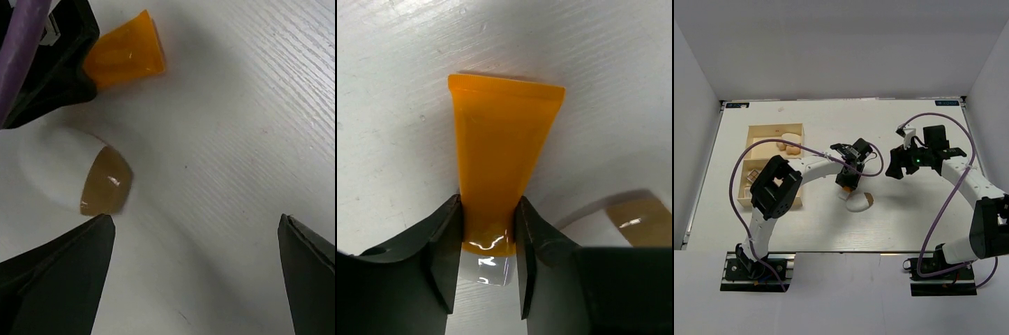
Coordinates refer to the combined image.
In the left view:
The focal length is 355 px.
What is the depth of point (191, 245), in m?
0.261
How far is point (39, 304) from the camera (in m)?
0.086
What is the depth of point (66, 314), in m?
0.102
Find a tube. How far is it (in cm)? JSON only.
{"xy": [127, 52], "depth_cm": 25.3}
